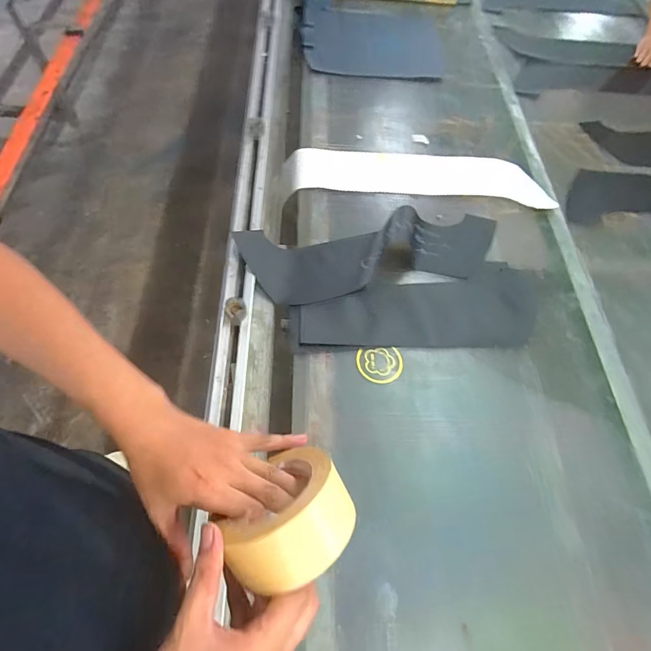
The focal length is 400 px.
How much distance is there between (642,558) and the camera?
1.866 ft

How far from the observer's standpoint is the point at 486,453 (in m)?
0.63

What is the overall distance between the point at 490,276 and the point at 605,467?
0.38 m

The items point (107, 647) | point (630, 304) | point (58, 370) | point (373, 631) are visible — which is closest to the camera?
point (107, 647)

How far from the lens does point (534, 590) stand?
0.55 m

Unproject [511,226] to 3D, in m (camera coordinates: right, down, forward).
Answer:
(0.395, -0.211, 0.843)

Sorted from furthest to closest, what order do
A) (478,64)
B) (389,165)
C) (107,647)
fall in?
(478,64)
(389,165)
(107,647)

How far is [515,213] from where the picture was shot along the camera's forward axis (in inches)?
33.85

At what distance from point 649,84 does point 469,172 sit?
687 millimetres

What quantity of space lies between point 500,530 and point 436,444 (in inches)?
5.85

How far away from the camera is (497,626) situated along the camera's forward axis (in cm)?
53.1

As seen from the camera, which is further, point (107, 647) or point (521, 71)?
point (521, 71)

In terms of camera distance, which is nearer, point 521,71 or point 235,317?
point 235,317

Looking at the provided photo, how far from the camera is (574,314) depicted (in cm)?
75.2

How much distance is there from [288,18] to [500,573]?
1.42m

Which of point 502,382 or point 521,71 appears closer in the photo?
point 502,382

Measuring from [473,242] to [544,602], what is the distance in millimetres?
620

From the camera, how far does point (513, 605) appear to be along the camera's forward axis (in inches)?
21.35

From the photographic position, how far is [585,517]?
59.4 cm

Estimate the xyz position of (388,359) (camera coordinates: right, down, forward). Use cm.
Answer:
(11.1, 5.9, 69.8)

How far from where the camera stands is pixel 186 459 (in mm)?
322

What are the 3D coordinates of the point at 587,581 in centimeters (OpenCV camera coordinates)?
(36.6, 35.8, 55.4)

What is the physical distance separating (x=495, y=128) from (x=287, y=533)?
100.2cm
